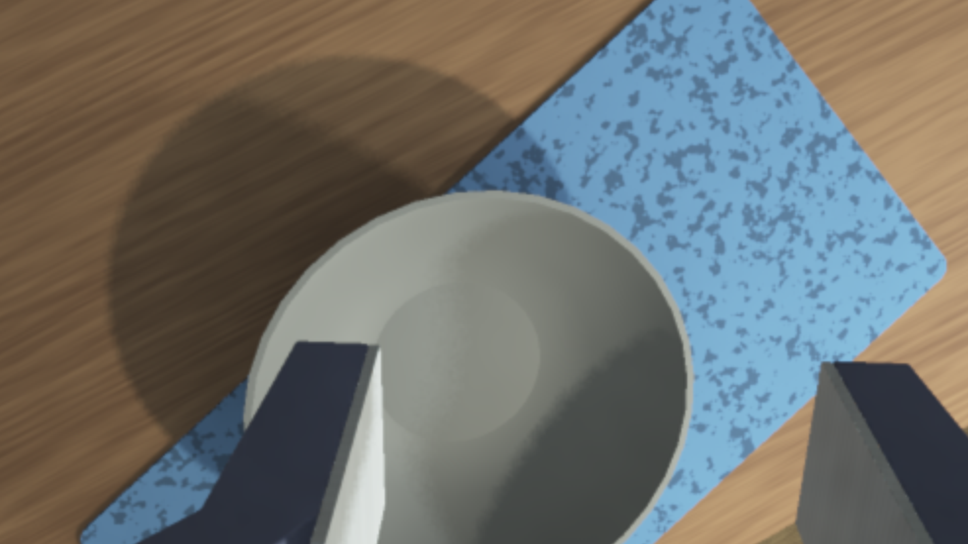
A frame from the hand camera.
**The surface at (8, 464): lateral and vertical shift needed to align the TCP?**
22.9cm to the left, 19.4cm down

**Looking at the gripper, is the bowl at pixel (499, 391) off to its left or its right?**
left

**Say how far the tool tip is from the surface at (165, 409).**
34.9cm

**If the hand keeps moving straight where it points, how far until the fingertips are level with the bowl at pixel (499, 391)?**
28.2cm

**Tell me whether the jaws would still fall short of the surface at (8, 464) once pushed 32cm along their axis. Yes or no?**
no

